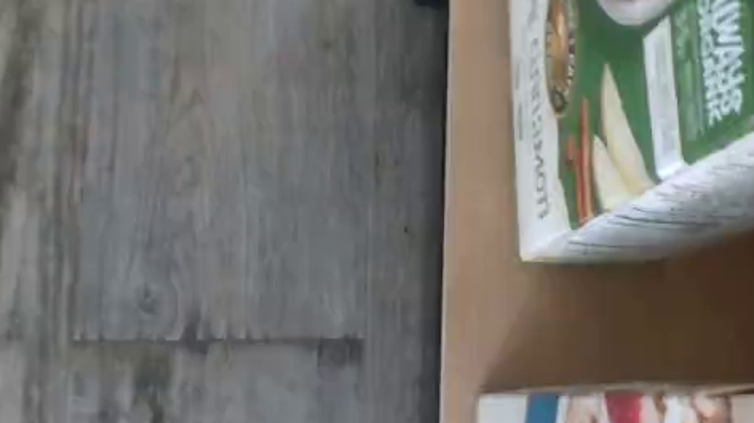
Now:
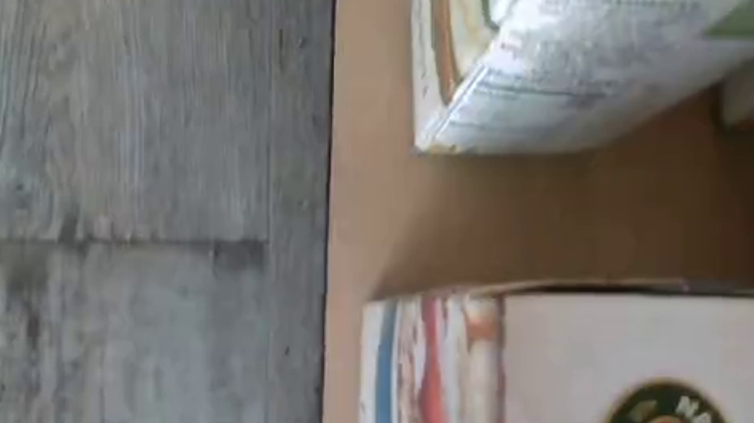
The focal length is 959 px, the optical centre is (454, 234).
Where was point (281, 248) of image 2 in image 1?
[378, 345]
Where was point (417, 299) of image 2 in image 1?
[597, 395]
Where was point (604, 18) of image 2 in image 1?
[753, 178]
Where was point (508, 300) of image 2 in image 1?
[733, 400]
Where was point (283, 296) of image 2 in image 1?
[379, 389]
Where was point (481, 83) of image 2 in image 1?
[619, 216]
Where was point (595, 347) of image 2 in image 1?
out of view
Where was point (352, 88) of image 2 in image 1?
[461, 208]
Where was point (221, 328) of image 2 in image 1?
[324, 418]
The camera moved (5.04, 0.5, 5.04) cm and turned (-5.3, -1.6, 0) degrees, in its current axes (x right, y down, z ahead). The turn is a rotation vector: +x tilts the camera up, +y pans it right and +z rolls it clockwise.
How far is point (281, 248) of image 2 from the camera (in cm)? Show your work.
Same point in image 1: (378, 345)
Lens distortion: small
Corrected for the turn = (378, 345) rotated by (5.3, 1.6, 0) degrees = (405, 256)
Parallax in x = 405 - 281 = 124 px
Pixels from centre = 405 - 454 = -49 px
Depth = (focal length × move right - pixels from centre × move ahead) / parallax = (959 × 5.04 - (-49) × 5.04) / 124 = (4833.36 - (-246.96)) / 124 = 5080.32 / 124 = 41.0 cm
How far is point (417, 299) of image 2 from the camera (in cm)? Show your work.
Same point in image 1: (597, 395)
Lens distortion: small
Corrected for the turn = (597, 395) rotated by (5.3, 1.6, 0) degrees = (623, 305)
Parallax in x = 623 - 417 = 206 px
Pixels from centre = 623 - 454 = 169 px
Depth = (focal length × move right - pixels from centre × move ahead) / parallax = (959 × 5.04 - 169 × 5.04) / 206 = (4833.36 - 851.76) / 206 = 3981.6 / 206 = 19.3 cm
